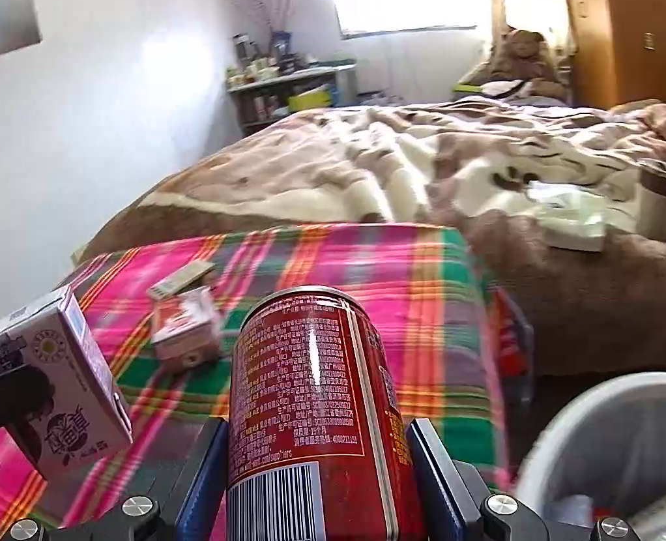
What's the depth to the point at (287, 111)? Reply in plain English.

Roughly 235.0 centimetres from the viewpoint.

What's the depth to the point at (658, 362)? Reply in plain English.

Roughly 44.0 centimetres from the viewpoint.

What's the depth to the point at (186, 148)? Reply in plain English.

Roughly 196.2 centimetres from the viewpoint.

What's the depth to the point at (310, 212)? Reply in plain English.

Roughly 69.9 centimetres from the viewpoint.

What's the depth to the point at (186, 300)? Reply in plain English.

Roughly 33.8 centimetres from the viewpoint.

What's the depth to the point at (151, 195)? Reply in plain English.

Roughly 81.9 centimetres from the viewpoint.

